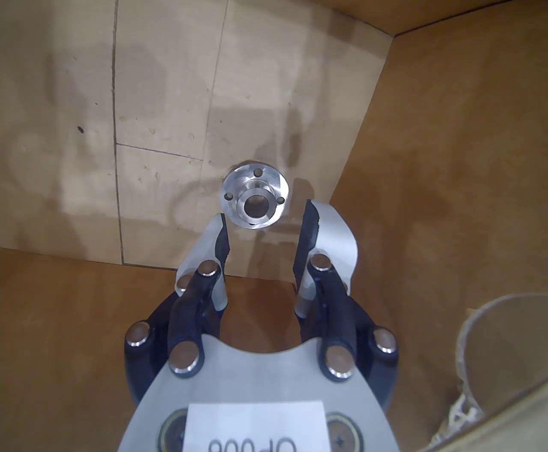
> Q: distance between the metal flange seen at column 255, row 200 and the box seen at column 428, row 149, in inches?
5 in
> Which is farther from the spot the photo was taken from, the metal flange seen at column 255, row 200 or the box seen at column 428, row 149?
the metal flange
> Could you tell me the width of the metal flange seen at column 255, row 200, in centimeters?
5 cm
